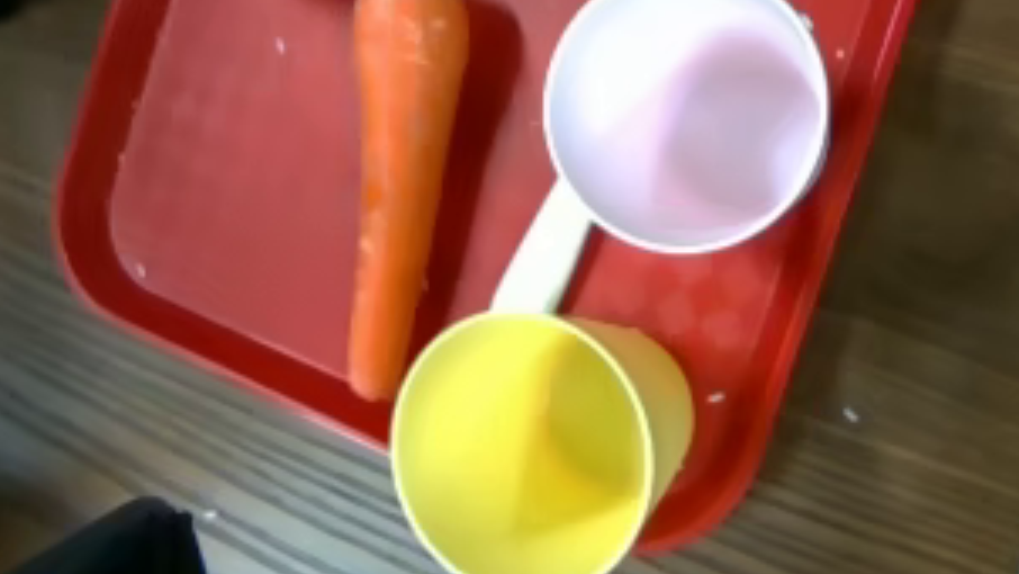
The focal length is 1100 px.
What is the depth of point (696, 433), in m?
0.360
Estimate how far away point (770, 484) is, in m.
0.357
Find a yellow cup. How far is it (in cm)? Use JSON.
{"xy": [541, 427], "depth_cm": 35.5}
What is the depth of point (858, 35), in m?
0.355
